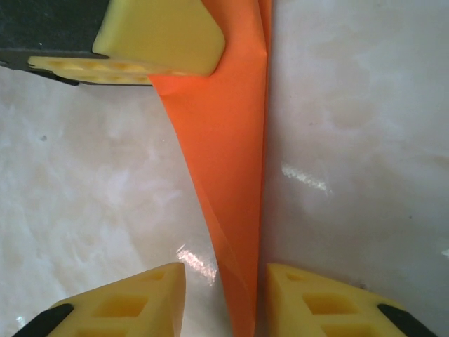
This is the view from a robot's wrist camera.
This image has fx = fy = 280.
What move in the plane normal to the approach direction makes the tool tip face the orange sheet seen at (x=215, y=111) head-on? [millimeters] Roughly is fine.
Roughly 4 millimetres left and 48 millimetres up.
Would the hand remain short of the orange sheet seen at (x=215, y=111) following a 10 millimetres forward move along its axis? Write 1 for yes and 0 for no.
1
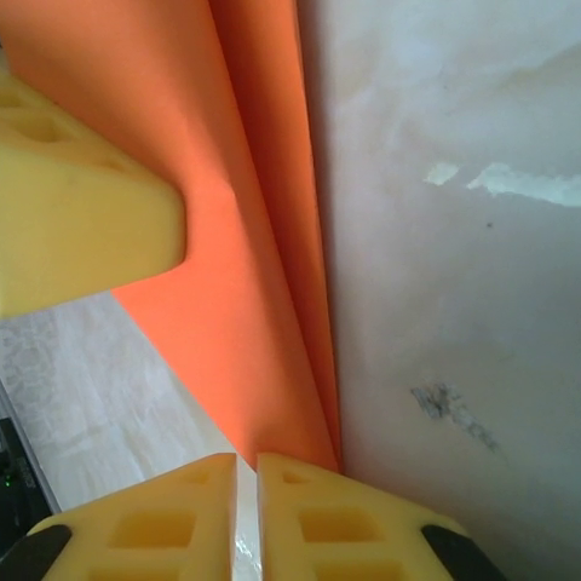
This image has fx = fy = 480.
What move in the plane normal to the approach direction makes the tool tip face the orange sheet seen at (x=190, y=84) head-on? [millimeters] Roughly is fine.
Roughly 9 millimetres left and 70 millimetres up.
